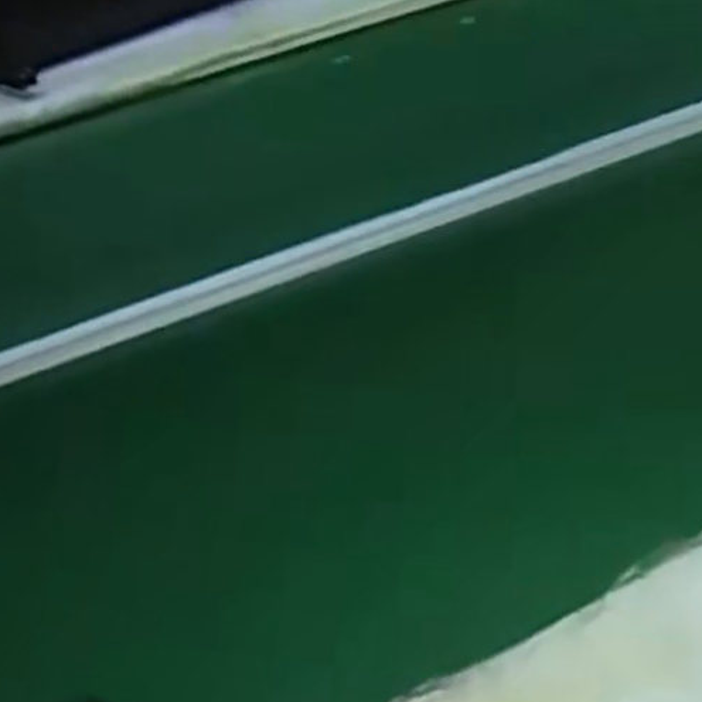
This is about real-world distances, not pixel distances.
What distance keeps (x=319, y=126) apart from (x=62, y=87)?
288mm

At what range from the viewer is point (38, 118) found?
3.848 feet

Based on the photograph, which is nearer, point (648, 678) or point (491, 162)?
point (648, 678)

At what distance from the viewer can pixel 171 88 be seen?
1187 mm

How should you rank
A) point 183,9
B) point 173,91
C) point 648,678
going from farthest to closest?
point 183,9 → point 173,91 → point 648,678

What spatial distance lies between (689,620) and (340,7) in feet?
3.152

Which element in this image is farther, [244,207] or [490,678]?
[244,207]

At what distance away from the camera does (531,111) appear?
1.349 m

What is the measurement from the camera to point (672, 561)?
1.995 ft

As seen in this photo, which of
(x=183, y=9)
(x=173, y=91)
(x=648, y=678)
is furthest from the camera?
(x=183, y=9)

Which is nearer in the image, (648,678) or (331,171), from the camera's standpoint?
(648,678)

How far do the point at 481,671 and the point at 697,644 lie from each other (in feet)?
0.384

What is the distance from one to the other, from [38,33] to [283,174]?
0.319 metres

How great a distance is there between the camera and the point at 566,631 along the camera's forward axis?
1.878 feet

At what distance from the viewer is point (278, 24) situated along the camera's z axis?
130.0cm

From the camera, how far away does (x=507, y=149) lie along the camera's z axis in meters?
1.355

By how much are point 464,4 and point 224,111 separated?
1.045 ft

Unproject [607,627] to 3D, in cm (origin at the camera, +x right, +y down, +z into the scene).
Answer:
(13.9, 15.0, 57.1)

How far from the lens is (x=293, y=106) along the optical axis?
1.244 metres

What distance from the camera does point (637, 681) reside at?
0.546m

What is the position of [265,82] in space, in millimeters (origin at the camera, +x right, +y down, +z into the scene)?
(-95, -300, 1221)

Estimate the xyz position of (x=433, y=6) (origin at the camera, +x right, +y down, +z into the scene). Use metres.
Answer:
(0.098, -0.405, 1.281)

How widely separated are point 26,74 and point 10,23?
5.6cm
